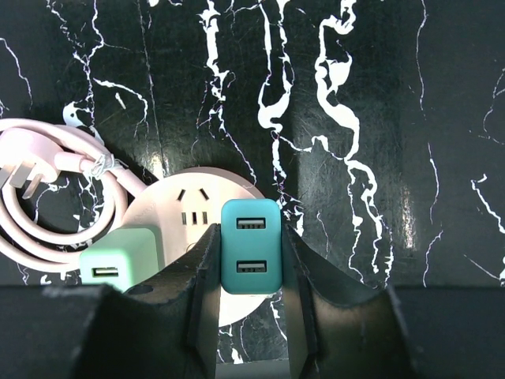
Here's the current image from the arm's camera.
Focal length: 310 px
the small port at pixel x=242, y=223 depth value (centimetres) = 13.2
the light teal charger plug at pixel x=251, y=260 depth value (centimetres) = 12.8
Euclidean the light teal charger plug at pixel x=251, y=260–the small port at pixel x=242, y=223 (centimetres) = 1.6
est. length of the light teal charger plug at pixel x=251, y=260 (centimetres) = 3.9
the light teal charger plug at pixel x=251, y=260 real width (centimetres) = 2.4
